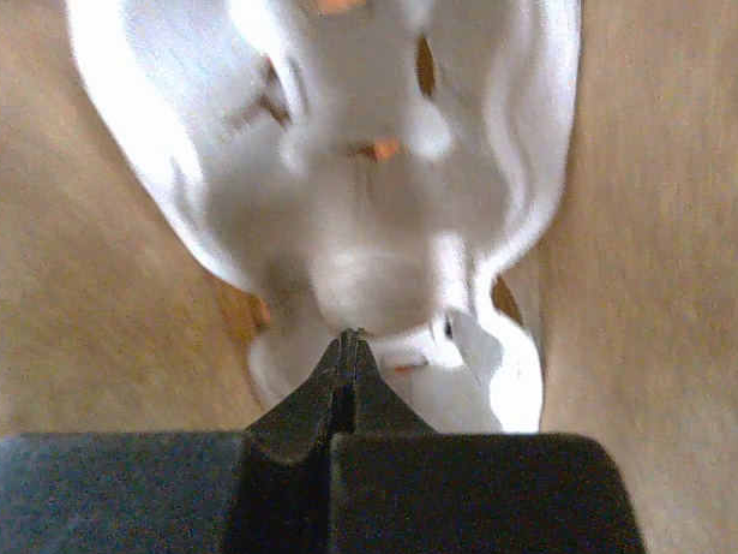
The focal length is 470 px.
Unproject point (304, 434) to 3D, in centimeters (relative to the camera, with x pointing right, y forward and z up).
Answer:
(-1.0, 7.4, -2.5)

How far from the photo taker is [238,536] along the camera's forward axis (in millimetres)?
37

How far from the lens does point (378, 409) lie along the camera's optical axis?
0.086m

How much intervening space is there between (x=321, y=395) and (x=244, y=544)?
2.17 inches

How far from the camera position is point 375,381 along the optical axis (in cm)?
10.3

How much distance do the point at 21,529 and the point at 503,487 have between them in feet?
0.103

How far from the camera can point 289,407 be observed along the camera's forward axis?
8.8 cm

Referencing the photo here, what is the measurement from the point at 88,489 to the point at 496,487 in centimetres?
2.7

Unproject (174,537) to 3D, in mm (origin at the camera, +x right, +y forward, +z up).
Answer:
(-12, 29, -16)

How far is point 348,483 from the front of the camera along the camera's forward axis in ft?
0.104

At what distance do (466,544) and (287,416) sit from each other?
0.059m

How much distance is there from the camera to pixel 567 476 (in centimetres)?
3.1

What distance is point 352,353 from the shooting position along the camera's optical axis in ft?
0.408

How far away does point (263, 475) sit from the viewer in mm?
43

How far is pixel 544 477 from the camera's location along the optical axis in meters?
0.031

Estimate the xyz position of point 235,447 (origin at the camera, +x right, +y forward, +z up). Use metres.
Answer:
(-0.011, 0.037, -0.013)
